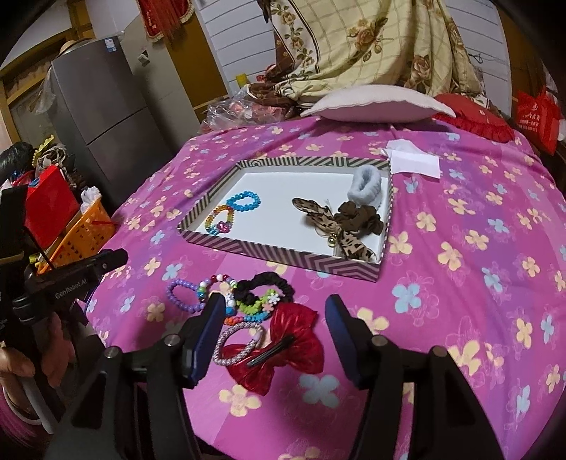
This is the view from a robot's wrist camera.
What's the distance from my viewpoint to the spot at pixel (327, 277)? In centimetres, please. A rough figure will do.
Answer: 25 centimetres
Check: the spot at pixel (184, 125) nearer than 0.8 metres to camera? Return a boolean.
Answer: false
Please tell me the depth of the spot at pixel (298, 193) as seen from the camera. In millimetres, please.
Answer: 383 millimetres
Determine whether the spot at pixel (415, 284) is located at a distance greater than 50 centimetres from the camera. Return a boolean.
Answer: false
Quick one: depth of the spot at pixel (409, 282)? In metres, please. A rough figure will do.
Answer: 0.21 metres
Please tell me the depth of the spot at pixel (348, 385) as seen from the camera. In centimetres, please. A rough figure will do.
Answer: 16 centimetres
